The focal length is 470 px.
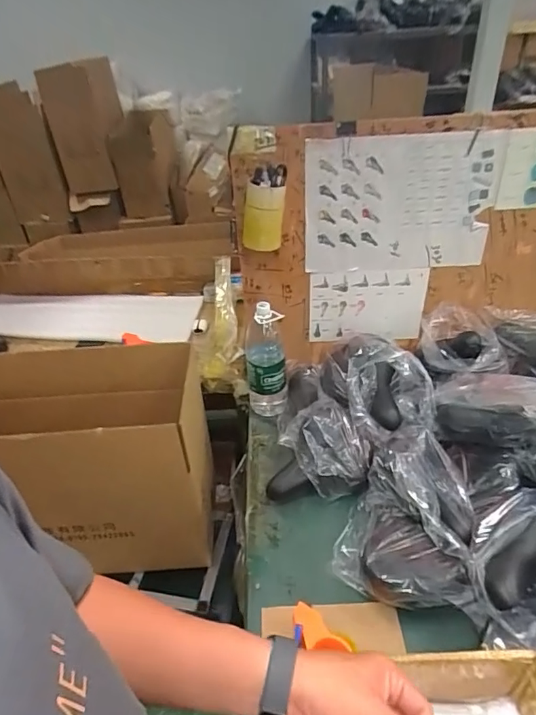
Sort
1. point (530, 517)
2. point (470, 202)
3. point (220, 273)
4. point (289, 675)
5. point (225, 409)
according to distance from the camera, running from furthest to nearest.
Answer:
point (220, 273) > point (225, 409) > point (470, 202) > point (530, 517) > point (289, 675)

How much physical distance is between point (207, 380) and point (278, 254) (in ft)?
1.358

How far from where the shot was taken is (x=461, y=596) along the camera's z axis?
743 mm

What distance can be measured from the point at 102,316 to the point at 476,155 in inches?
47.44

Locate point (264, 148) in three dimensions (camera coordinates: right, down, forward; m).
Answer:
(-0.007, -0.456, 1.020)

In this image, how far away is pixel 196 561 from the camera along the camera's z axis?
4.143 feet

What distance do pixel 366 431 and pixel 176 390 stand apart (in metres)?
0.520

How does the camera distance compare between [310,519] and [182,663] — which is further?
[310,519]

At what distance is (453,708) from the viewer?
673 mm

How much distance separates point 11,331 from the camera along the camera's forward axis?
1504 millimetres

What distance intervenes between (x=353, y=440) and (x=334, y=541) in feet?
0.706

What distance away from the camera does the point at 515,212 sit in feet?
3.376

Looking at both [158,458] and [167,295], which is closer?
[158,458]

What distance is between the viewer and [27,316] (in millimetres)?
1581

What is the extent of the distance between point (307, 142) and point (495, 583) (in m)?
0.864

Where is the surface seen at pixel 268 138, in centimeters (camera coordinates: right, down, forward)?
(0.1, -46.3, 98.9)

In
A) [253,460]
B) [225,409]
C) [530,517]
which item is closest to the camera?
[530,517]

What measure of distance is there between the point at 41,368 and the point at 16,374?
0.062 meters

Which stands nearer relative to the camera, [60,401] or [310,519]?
[310,519]

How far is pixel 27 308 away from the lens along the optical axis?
64.62 inches

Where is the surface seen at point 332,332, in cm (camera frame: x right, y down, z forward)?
(17.0, -6.8, 124.0)

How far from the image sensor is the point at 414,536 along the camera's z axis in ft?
2.831

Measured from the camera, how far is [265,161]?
1018 millimetres
